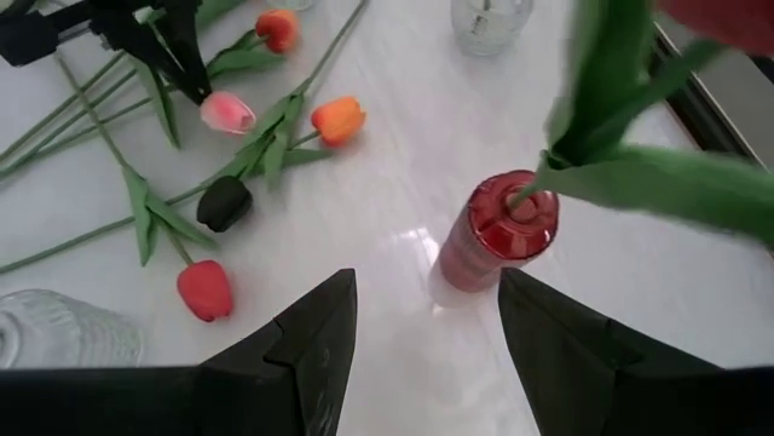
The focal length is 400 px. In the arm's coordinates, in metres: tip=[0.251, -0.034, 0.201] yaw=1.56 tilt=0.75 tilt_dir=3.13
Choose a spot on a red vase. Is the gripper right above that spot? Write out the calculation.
Red vase: at (498, 236)
Going straight down, the gripper lands at: (408, 346)
Gap right in the picture ~ 0.044 m
Gap up in the picture ~ 0.047 m
Picture right, in the arm's axes = (cos(yaw), sin(yaw)) = (cos(1.56), sin(1.56)) = (0.011, 1.000)
Picture up, in the arm's axes = (-sin(yaw), cos(yaw)) = (-1.000, 0.011)
Move = gap right * picture right + gap up * picture up = 0.044 * (0.011, 1.000) + 0.047 * (-1.000, 0.011) = (-0.047, 0.045) m
Target = tip + move = (0.251, -0.034) + (-0.047, 0.045) = (0.204, 0.011) m
Length of the move = sqrt((-0.047)**2 + 0.045**2) = 0.065 m
Lined up (within 0.02 m)? 0.065 >= 0.02, so no
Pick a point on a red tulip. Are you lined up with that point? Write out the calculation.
Red tulip: at (202, 280)
Going straight down, the gripper lands at: (408, 346)
Gap right in the picture ~ -0.148 m
Gap up in the picture ~ 0.043 m
Picture right, in the arm's axes = (cos(yaw), sin(yaw)) = (cos(1.56), sin(1.56)) = (0.011, 1.000)
Picture up, in the arm's axes = (-sin(yaw), cos(yaw)) = (-1.000, 0.011)
Move = gap right * picture right + gap up * picture up = -0.148 * (0.011, 1.000) + 0.043 * (-1.000, 0.011) = (-0.045, -0.148) m
Target = tip + move = (0.251, -0.034) + (-0.045, -0.148) = (0.206, -0.182) m
Length of the move = sqrt((-0.045)**2 + (-0.148)**2) = 0.155 m
Lined up (within 0.02 m)? 0.155 >= 0.02, so no
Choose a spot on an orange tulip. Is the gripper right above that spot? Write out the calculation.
Orange tulip: at (340, 115)
Going straight down, the gripper lands at: (408, 346)
Gap right in the picture ~ -0.055 m
Gap up in the picture ~ 0.180 m
Picture right, in the arm's axes = (cos(yaw), sin(yaw)) = (cos(1.56), sin(1.56)) = (0.011, 1.000)
Picture up, in the arm's axes = (-sin(yaw), cos(yaw)) = (-1.000, 0.011)
Move = gap right * picture right + gap up * picture up = -0.055 * (0.011, 1.000) + 0.180 * (-1.000, 0.011) = (-0.181, -0.053) m
Target = tip + move = (0.251, -0.034) + (-0.181, -0.053) = (0.070, -0.087) m
Length of the move = sqrt((-0.181)**2 + (-0.053)**2) = 0.189 m
Lined up (within 0.02 m)? 0.189 >= 0.02, so no
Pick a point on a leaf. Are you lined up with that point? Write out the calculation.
Leaf: at (162, 101)
Going straight down, the gripper lands at: (408, 346)
Gap right in the picture ~ -0.217 m
Gap up in the picture ~ 0.207 m
Picture right, in the arm's axes = (cos(yaw), sin(yaw)) = (cos(1.56), sin(1.56)) = (0.011, 1.000)
Picture up, in the arm's axes = (-sin(yaw), cos(yaw)) = (-1.000, 0.011)
Move = gap right * picture right + gap up * picture up = -0.217 * (0.011, 1.000) + 0.207 * (-1.000, 0.011) = (-0.209, -0.215) m
Target = tip + move = (0.251, -0.034) + (-0.209, -0.215) = (0.042, -0.249) m
Length of the move = sqrt((-0.209)**2 + (-0.215)**2) = 0.300 m
Lined up (within 0.02 m)? 0.300 >= 0.02, so no
